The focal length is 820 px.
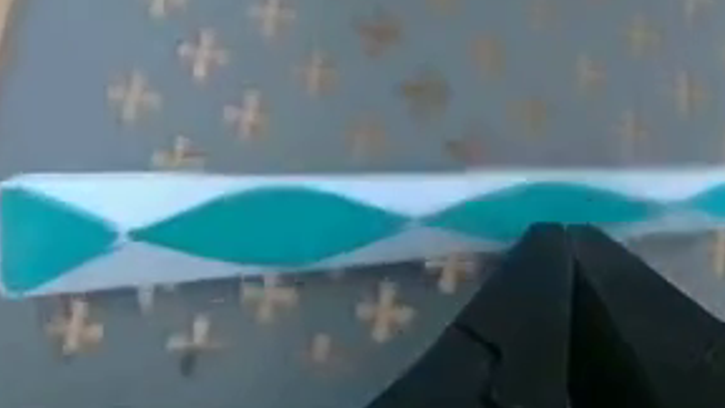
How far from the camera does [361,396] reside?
0.115 metres

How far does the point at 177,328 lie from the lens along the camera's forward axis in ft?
0.384

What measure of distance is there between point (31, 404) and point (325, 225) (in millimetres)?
43

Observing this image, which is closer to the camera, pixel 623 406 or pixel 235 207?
pixel 623 406

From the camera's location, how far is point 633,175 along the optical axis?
0.117 m

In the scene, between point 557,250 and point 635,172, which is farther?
point 635,172

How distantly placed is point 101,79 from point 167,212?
0.88 inches

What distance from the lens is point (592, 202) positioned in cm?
11.6

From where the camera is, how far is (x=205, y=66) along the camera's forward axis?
0.406 ft

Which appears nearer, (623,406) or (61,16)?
(623,406)

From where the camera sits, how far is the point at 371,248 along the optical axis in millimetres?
117

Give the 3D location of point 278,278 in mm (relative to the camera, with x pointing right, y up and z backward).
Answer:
(-11, -10, -118)

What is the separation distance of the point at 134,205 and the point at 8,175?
18 mm

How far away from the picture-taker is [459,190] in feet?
0.385

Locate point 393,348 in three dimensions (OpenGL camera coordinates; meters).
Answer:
(0.005, -0.020, -0.116)

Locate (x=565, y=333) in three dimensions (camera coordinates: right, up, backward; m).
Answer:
(0.019, -0.012, -0.074)

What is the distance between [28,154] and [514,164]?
0.222ft

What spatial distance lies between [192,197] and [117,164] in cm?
1.2

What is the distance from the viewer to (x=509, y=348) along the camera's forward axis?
0.231ft

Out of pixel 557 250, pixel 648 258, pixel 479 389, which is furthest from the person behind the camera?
pixel 648 258

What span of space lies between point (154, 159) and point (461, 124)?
4.4 centimetres

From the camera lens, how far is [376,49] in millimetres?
123

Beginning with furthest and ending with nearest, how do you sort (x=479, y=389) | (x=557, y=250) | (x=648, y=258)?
(x=648, y=258) > (x=557, y=250) > (x=479, y=389)
